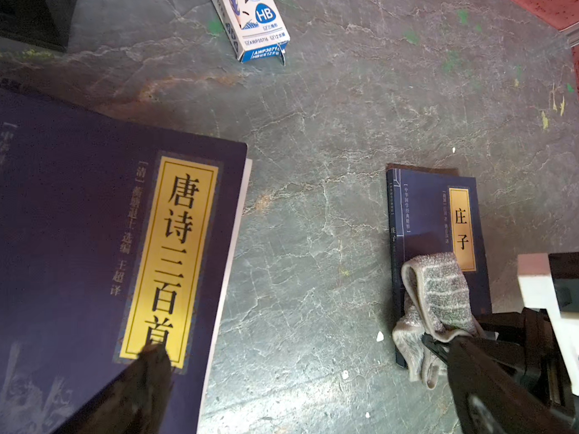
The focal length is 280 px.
### Give the fingertip-relative position of the larger dark blue book seen at column 76, row 213, gripper frame. I need it in cm.
11.1 cm to the left; 2.0 cm up; 5.4 cm forward.

### What is the Euclidean distance from the gripper fingertips to the grey looped cloth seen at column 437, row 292 (cm)?
Approx. 21.2 cm.

